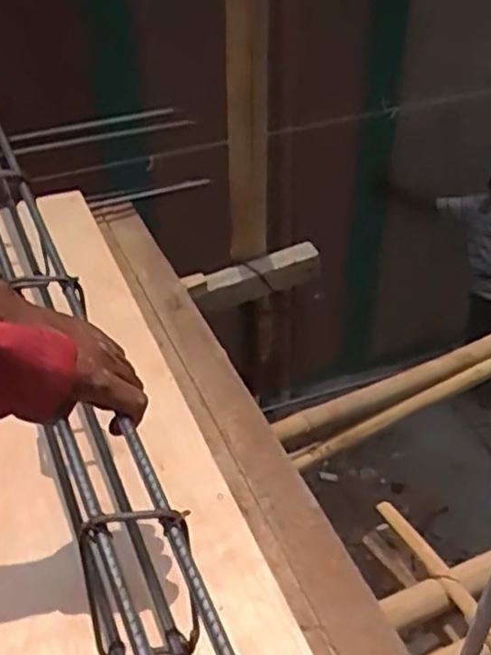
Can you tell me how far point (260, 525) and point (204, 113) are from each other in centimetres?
66.7

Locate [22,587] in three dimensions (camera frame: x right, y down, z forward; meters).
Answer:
(-0.190, 0.221, 0.578)

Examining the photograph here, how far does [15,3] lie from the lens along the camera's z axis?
1441 millimetres

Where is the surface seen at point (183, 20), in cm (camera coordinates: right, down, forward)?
(-9.7, -48.1, 109.8)

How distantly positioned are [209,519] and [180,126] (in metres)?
0.710

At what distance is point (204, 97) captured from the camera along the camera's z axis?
1.076m

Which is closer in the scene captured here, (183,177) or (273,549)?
(273,549)

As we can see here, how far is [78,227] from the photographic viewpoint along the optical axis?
1.054 meters

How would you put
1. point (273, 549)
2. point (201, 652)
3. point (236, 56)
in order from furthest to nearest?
point (236, 56) > point (273, 549) > point (201, 652)

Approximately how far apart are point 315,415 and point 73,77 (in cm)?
84.5

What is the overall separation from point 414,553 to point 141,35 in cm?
102.3

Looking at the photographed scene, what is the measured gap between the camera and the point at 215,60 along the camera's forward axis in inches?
40.36

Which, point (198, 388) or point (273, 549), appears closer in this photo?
point (273, 549)

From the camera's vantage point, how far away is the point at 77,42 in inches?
54.03

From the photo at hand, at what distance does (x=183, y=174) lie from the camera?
3.946 feet

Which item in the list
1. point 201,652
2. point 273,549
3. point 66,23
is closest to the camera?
point 201,652

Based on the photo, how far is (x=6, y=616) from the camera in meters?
0.559

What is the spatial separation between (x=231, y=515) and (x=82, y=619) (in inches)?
6.03

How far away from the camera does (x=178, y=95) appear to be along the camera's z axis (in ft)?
3.745

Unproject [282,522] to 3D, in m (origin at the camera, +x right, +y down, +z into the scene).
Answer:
(0.038, 0.197, 0.694)

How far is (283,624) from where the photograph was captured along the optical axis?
543 mm

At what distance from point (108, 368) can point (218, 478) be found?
0.211 m

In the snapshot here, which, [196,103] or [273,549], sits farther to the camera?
[196,103]
